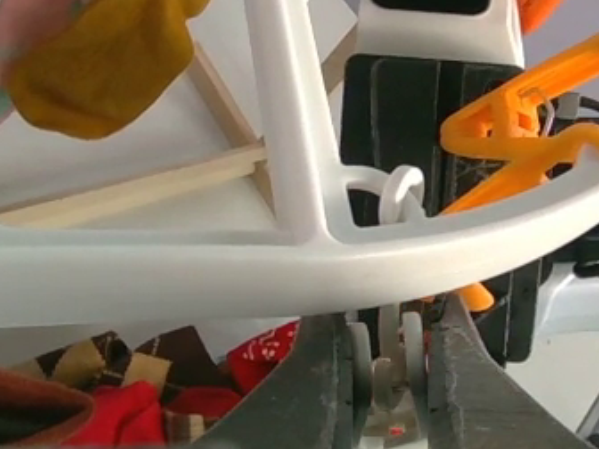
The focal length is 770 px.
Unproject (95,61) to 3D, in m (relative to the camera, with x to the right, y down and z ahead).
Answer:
(-0.115, -0.094, 0.461)

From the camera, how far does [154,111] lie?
72.9cm

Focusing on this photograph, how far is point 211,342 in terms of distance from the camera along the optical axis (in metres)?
0.551

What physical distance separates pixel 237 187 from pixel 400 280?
1.992 feet

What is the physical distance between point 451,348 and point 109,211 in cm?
56.7

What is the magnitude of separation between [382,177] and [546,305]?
0.175 m

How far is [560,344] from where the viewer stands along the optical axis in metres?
0.847

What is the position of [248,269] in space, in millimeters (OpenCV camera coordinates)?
(-7, 7, 119)

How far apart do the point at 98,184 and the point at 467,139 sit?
488 millimetres

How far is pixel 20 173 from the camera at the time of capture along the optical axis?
632mm

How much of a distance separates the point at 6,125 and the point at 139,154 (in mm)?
108

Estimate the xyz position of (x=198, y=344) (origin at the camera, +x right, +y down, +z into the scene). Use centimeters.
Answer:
(-6.6, 8.1, 53.4)

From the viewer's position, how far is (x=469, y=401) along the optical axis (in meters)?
0.088

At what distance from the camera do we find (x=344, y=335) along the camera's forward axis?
4.65 inches

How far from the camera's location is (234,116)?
0.758 metres

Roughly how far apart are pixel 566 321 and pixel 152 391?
233 mm

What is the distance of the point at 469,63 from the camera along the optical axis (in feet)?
0.823

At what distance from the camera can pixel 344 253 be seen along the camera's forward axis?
0.122 meters

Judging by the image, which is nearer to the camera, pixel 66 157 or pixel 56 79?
pixel 56 79
